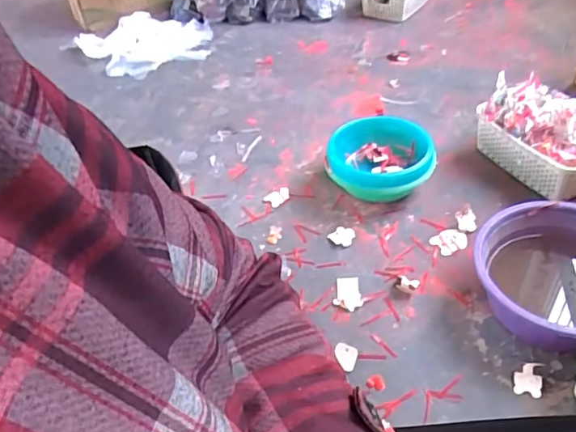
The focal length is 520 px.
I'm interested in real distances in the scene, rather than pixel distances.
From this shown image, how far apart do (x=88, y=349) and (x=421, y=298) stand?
0.847 m

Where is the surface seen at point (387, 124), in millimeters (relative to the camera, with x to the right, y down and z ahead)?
(229, -207, 1189)

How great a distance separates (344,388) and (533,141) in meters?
0.968

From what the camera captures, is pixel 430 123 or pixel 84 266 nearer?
pixel 84 266

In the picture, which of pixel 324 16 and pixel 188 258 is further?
pixel 324 16

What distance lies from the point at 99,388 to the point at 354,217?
0.974 metres

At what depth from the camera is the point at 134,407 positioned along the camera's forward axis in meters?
0.178

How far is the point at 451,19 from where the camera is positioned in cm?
170.8

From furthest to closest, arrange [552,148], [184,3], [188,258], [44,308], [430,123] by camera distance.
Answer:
[184,3] → [430,123] → [552,148] → [188,258] → [44,308]

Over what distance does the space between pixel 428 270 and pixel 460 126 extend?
53.9 centimetres

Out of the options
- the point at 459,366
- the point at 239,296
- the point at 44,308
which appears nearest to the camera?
the point at 44,308

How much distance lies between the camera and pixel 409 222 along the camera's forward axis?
1098 millimetres

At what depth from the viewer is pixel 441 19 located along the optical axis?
1703 millimetres

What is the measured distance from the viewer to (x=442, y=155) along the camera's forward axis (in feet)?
4.117

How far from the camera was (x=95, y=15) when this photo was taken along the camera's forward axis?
7.201 feet

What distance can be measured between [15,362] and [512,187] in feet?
3.897

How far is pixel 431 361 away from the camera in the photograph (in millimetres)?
853

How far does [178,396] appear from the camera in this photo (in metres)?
0.191

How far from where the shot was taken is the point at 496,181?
1.191 m

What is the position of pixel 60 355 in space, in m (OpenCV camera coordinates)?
(-0.070, 0.043, 0.163)

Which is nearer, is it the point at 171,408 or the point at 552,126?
the point at 171,408

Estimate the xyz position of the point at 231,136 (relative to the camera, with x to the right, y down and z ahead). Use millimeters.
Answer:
(-151, -216, 1449)

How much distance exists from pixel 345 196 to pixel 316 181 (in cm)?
10.8
